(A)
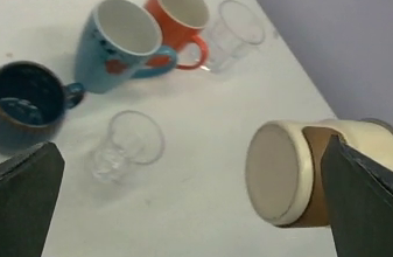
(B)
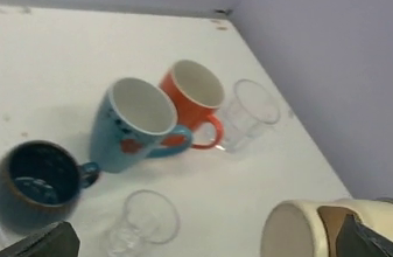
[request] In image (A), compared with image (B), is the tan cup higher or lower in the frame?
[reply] higher
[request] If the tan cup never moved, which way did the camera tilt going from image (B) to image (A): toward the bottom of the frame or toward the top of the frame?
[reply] toward the bottom of the frame
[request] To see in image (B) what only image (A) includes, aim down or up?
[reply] down
